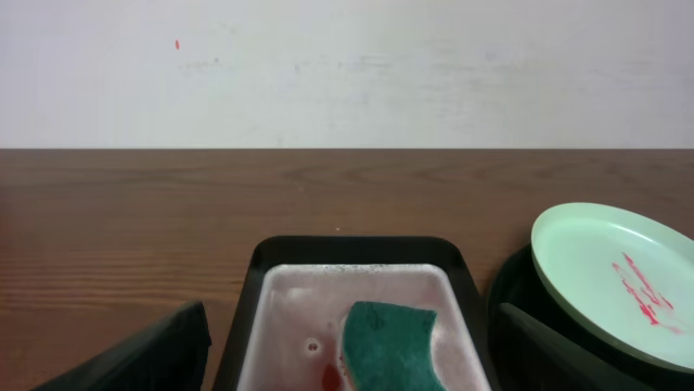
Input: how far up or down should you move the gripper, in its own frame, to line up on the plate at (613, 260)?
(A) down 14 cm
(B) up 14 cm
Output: (A)
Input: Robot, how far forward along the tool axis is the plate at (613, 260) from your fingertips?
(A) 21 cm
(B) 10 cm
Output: (A)
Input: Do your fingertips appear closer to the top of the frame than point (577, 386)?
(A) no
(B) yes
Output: (B)
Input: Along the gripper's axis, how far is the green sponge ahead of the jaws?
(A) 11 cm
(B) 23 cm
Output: (A)
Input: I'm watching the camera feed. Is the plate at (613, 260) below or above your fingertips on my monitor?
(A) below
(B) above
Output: (B)
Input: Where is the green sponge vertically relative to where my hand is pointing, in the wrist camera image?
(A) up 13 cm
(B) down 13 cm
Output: (B)
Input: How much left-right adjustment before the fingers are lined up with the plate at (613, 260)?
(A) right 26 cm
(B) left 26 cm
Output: (A)
